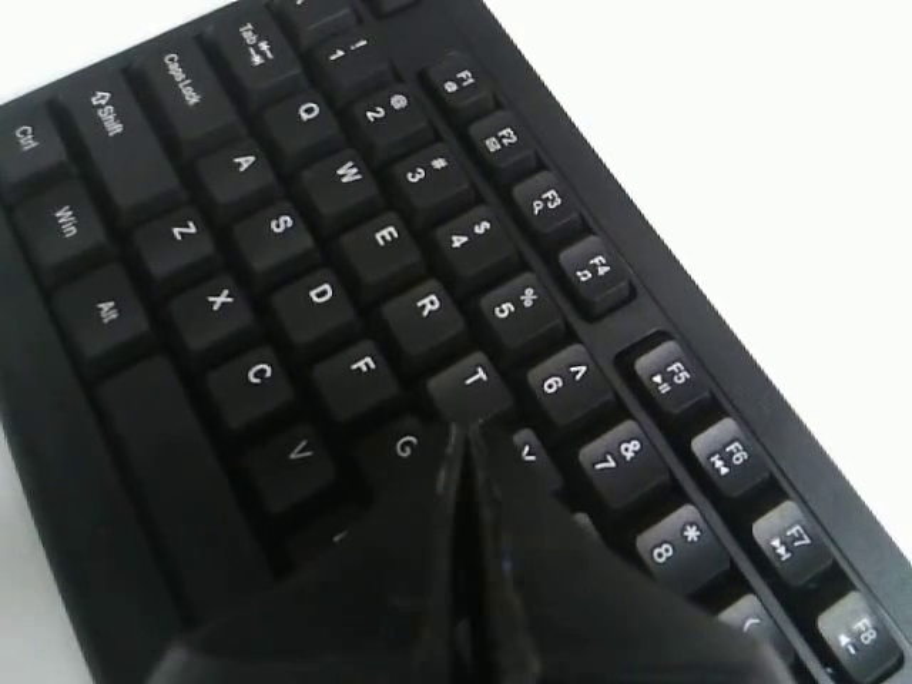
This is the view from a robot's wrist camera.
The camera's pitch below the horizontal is 72 deg.
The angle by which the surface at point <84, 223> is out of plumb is 85 deg.
